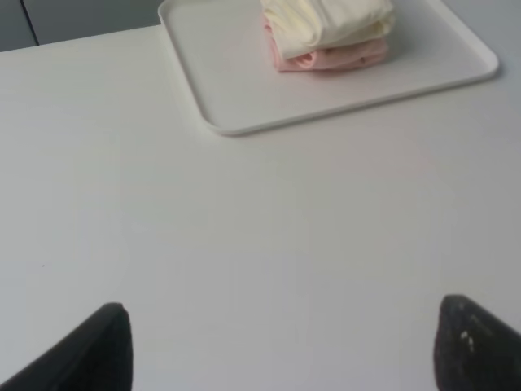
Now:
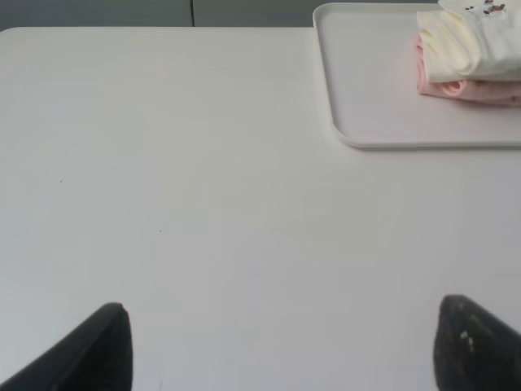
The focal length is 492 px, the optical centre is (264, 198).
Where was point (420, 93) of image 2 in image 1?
[278, 71]
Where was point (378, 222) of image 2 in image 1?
[266, 204]
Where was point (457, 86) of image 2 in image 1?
[310, 58]
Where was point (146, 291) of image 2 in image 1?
[42, 336]
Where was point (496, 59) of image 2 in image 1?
[337, 25]
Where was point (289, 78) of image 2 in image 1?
[148, 81]
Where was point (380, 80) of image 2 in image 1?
[239, 65]
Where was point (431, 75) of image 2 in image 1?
[283, 52]
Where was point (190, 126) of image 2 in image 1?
[53, 152]
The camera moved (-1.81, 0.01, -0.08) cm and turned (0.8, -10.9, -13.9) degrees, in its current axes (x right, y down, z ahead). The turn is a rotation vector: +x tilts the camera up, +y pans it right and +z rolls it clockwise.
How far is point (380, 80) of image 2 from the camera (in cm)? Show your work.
Match in image 1: (239, 65)
Lens distortion: small
Without the rotation = (239, 65) rotated by (-0.8, 10.9, 13.9) degrees = (365, 80)
Disparity in x = 365 - 380 = -15 px
Pixels from centre = 365 - 264 = 101 px
Depth = (focal length * move right - pixels from centre * move ahead) / disparity = (492 * (-1.81) - 101 * (-0.08)) / (-15) = (-890.52 - (-8.08)) / (-15) = -882.44 / (-15) = 58.8 cm
